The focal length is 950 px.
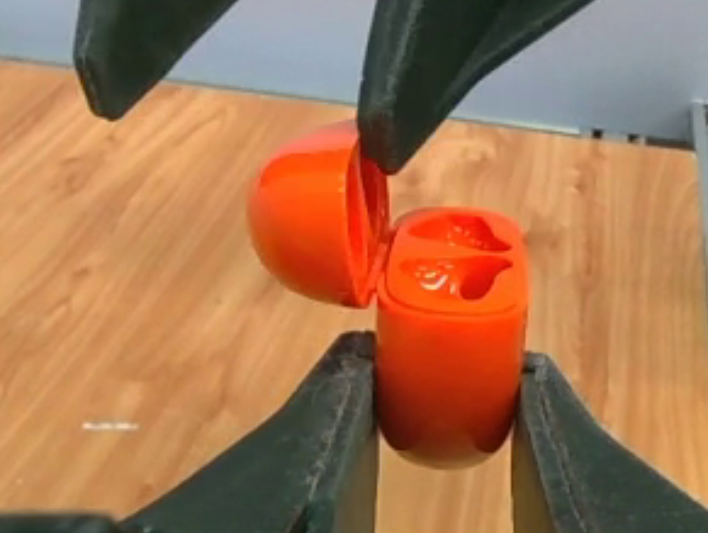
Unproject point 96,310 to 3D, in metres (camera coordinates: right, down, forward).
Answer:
(-0.144, 0.024, 0.552)

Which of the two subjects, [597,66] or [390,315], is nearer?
[390,315]

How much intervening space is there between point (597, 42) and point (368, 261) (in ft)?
2.328

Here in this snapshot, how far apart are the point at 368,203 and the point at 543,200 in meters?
0.542

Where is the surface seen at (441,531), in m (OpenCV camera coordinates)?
(0.039, 0.116, 0.419)

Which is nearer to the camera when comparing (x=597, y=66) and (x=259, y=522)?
(x=259, y=522)

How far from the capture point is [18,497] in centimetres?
43.9

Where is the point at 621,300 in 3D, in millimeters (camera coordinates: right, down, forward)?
(161, 20, 558)

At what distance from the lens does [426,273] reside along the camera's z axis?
0.124m

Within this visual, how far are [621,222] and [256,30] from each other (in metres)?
0.394

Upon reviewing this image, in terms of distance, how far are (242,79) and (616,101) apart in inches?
13.41

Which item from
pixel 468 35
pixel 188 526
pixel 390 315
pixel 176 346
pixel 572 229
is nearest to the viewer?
pixel 188 526

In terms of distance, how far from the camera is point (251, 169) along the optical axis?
686 mm

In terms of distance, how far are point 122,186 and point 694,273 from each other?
15.12 inches

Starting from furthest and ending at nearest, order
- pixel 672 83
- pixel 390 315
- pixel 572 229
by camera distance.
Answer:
pixel 672 83
pixel 572 229
pixel 390 315

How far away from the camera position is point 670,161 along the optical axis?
70.0cm

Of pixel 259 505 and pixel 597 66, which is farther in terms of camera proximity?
pixel 597 66

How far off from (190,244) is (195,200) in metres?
0.053

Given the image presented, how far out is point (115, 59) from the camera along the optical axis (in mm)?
150

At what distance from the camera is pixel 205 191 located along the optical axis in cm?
65.9

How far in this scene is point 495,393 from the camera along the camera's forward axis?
0.404 feet

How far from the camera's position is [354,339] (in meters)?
0.146

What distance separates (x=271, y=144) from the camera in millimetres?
715
